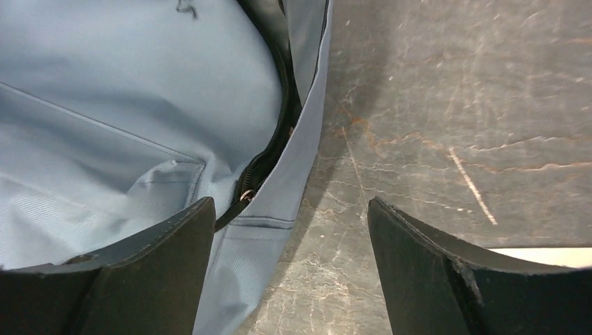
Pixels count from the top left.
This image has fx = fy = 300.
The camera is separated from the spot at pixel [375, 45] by 25.9cm.
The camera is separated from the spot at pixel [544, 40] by 23.0cm.
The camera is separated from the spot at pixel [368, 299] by 25.7cm.
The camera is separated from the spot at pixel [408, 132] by 25.2cm.
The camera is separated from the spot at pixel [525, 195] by 23.1cm.
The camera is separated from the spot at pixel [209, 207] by 13.6cm.
